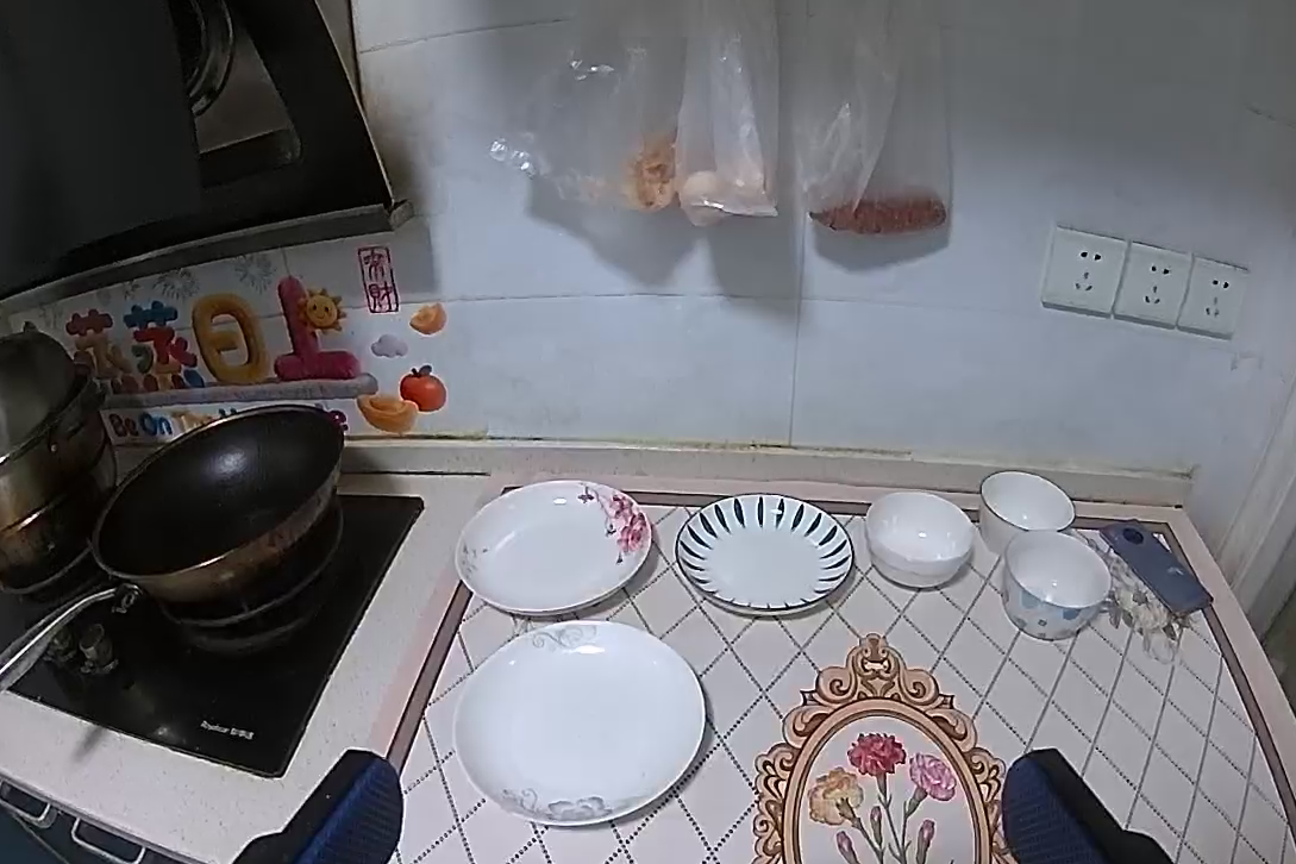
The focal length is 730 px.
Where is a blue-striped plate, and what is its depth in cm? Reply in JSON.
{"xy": [744, 551], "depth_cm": 76.3}
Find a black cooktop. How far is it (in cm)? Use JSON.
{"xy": [242, 712], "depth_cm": 58.4}
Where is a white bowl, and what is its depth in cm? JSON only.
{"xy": [916, 534], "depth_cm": 73.0}
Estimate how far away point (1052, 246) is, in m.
0.639
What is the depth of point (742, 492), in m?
0.834
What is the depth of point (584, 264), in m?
0.704
